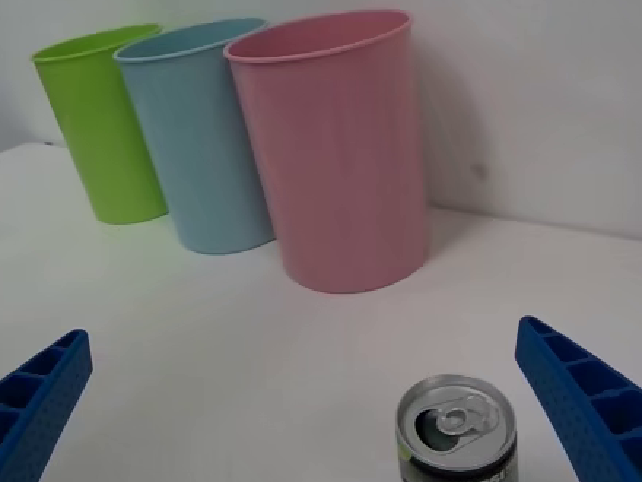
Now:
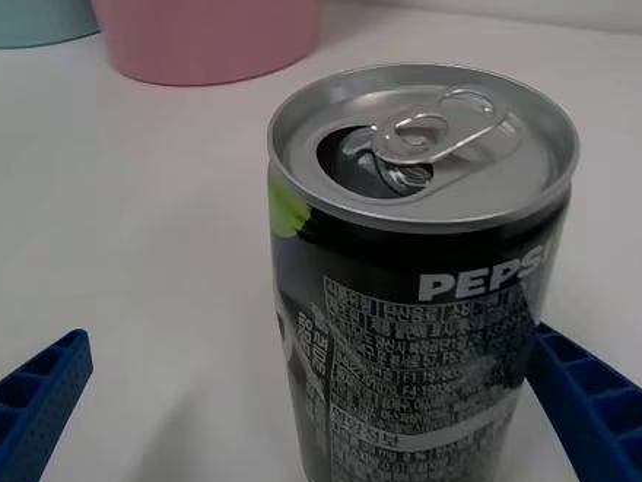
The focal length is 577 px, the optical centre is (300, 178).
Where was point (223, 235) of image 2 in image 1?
[369, 416]
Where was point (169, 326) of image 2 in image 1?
[342, 476]
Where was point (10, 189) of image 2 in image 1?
[238, 374]
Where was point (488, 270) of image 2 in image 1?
out of view
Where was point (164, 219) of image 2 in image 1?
[333, 402]
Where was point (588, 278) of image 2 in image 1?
hidden
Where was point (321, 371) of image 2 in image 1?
out of view
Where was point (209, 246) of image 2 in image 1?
[361, 423]
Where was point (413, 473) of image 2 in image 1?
out of view
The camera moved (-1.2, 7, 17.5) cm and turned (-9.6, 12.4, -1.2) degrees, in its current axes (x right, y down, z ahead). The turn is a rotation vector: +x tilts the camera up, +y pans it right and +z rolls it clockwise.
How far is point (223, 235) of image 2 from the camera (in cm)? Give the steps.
Match in image 1: (369, 416)
Lens distortion: small
Without the rotation = (369, 416) rotated by (9.6, -12.4, 1.2) degrees = (239, 309)
Shift in y = 309 - 235 = 74 px
Pixels from centre = 309 - 178 = 131 px
Depth = (focal length · move down - pixels from centre · move ahead) / shift = (577 · 7 - 131 · 17.5) / 74 = (4039 - 2292.5) / 74 = 1746.5 / 74 = 23.6 cm
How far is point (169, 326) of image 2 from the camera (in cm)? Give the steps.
Match in image 1: (342, 476)
Lens distortion: small
Without the rotation = (342, 476) rotated by (9.6, -12.4, 1.2) degrees = (213, 363)
Shift in x = 213 - 169 = 44 px
Pixels from centre = 213 - 300 = -87 px
Depth = (focal length · move right - pixels from centre · move ahead) / shift = (577 · (-1.2) - (-87) · 17.5) / 44 = (-692.4 - (-1522.5)) / 44 = 830.1 / 44 = 18.9 cm
